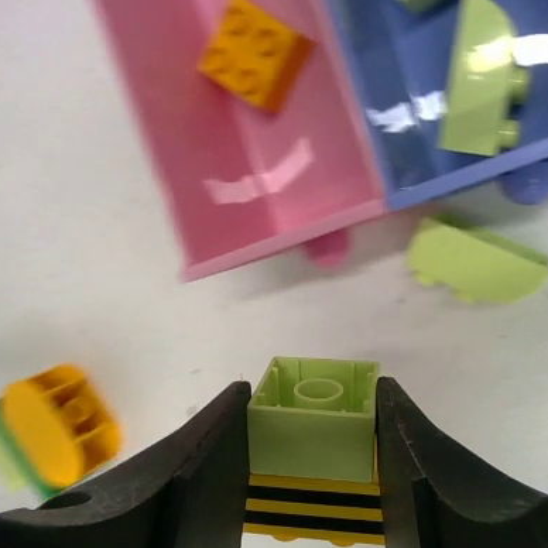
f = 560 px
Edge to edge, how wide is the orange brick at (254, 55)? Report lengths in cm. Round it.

Roughly 3 cm

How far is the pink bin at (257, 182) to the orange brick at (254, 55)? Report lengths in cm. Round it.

Roughly 5 cm

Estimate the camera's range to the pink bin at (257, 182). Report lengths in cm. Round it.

Roughly 24 cm

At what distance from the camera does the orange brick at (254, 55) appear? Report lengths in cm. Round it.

Roughly 22 cm

